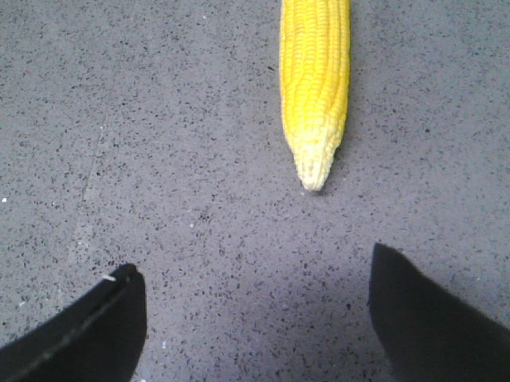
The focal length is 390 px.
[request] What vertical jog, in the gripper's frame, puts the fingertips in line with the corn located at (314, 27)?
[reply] 3.0 inches up
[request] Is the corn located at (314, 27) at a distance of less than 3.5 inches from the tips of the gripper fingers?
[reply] No
